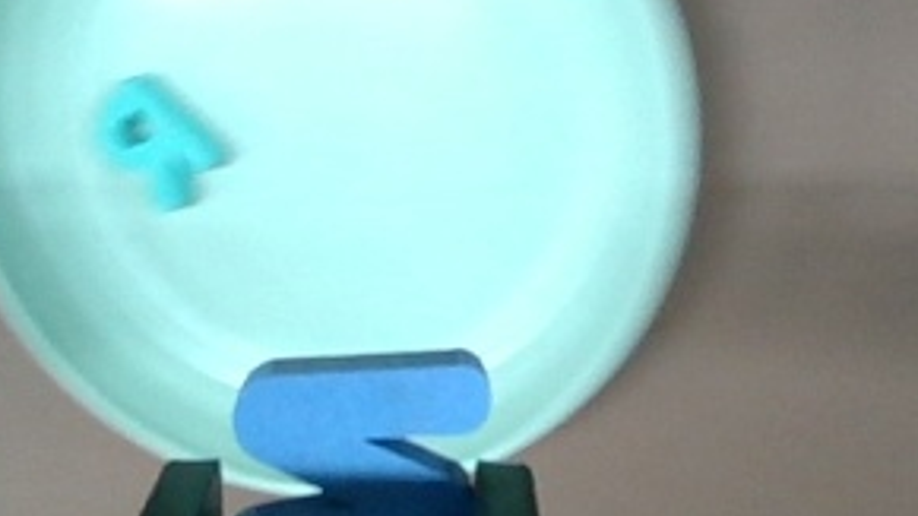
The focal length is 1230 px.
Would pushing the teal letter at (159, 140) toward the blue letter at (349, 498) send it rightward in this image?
Yes
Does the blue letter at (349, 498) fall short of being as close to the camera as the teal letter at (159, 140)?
No
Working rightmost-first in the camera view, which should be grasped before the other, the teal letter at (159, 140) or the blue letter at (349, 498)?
The blue letter
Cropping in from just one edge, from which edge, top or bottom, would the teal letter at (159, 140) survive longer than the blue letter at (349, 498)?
Bottom
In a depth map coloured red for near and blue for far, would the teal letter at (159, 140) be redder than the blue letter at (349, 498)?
No
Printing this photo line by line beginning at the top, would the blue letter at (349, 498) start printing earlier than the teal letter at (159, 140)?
No
